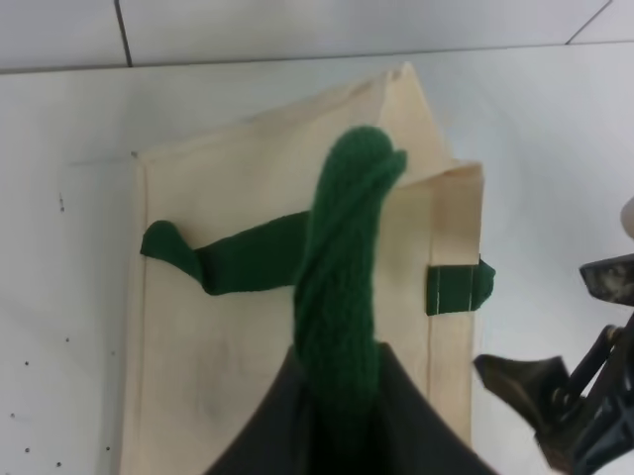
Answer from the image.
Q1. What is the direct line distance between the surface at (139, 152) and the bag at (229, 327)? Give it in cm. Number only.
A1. 14

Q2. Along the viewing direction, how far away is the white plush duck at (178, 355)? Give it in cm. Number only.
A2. not visible

